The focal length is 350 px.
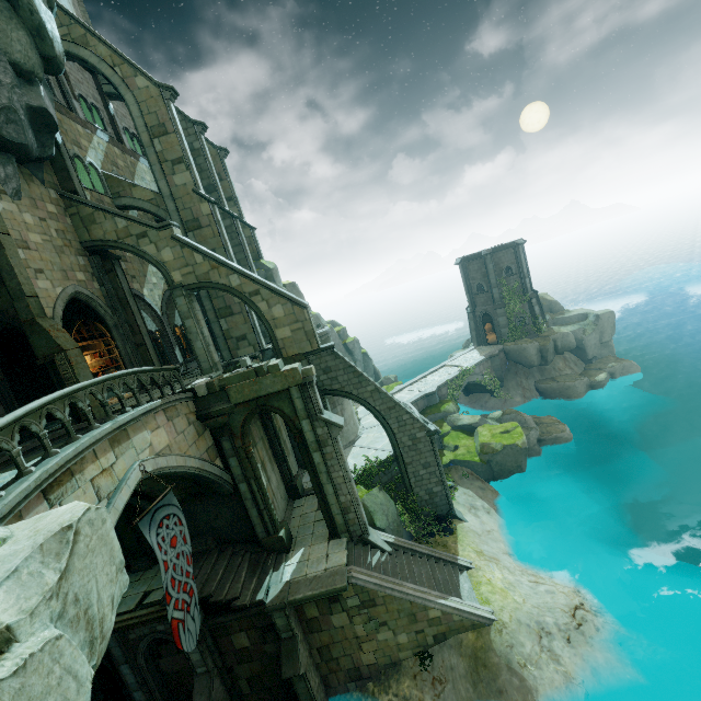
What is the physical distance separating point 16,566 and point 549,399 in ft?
120

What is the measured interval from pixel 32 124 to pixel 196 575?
63.8ft

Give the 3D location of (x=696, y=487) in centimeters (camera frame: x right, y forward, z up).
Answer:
(2542, 2578, -1011)

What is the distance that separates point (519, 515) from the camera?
68.3 feet

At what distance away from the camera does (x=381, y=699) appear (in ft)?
43.6

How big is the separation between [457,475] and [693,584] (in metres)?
11.3

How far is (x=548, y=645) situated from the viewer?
42.4 feet

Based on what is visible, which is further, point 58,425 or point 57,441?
point 58,425

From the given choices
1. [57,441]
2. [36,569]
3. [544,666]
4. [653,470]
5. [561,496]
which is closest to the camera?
[36,569]

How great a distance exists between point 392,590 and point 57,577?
39.1 ft

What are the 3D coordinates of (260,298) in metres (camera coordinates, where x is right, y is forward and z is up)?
(-4.48, 17.38, 2.58)

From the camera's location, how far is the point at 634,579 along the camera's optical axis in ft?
49.8

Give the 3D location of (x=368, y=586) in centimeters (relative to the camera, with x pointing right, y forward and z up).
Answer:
(68, 1312, -883)

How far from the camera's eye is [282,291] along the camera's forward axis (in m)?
17.2

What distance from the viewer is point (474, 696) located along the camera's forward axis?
12477mm

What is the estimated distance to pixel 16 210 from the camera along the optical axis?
45.8 feet

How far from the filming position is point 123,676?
1305cm

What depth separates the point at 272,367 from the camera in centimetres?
1378

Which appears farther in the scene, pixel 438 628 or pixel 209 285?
pixel 209 285

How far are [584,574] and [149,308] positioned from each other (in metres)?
26.6

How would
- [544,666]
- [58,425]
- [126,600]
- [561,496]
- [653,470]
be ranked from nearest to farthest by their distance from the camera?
1. [544,666]
2. [126,600]
3. [58,425]
4. [561,496]
5. [653,470]

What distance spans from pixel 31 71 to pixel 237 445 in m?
17.0

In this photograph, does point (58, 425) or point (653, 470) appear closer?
point (58, 425)
